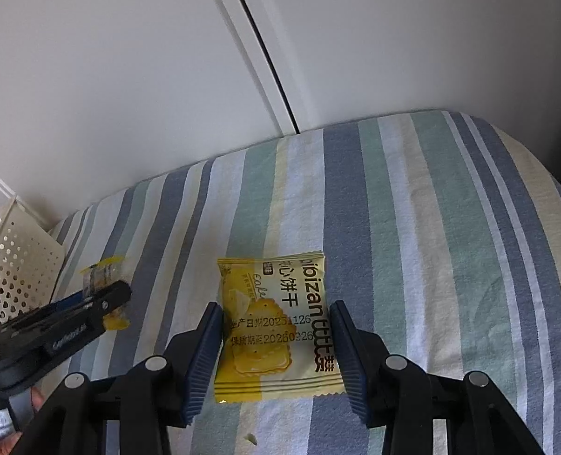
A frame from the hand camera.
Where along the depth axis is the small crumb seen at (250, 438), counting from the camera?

Somewhere near 5.0in.

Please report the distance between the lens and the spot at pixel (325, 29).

I'd estimate 7.0in.

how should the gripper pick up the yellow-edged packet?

grip it gently by its sides so it doesn't get crushed or torn.

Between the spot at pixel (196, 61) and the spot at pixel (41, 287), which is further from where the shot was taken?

The spot at pixel (41, 287) is further away.

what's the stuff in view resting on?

it's on a striped cloth in blue, green, white and beige, with a pale wall or panel behind it.

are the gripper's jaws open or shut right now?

open, with the fingers spread apart

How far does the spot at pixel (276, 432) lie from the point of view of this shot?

That's 4.9in.

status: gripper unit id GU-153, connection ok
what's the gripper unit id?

the gripper unit id is GU-153.

